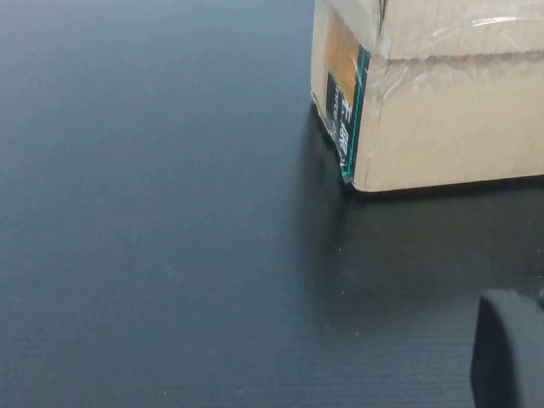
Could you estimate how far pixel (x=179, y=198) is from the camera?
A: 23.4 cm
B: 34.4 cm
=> B
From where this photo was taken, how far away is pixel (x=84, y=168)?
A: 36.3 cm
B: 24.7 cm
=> A
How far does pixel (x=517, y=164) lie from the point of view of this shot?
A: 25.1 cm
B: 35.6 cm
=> B
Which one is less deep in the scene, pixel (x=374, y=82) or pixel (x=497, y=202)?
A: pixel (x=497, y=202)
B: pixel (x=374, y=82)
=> B
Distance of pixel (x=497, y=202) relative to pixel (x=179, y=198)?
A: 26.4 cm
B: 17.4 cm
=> B
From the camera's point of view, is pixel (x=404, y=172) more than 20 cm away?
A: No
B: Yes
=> B
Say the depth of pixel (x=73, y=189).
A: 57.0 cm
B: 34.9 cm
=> B
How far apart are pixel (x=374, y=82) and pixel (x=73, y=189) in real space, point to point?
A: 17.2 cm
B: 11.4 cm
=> A
